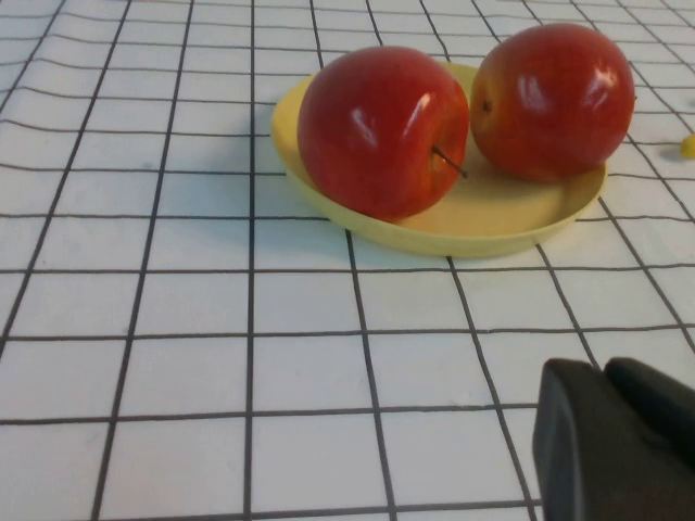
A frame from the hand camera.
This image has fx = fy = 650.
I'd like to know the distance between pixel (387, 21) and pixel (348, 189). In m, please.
Estimated: 0.288 m.
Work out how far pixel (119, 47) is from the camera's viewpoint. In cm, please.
I'd estimate 46.6 cm.
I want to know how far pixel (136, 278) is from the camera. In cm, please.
About 29.6 cm from the camera.
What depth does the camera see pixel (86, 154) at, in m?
Estimated at 0.365 m.
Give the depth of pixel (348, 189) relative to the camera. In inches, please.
About 12.1 in.
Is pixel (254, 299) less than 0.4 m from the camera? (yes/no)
yes
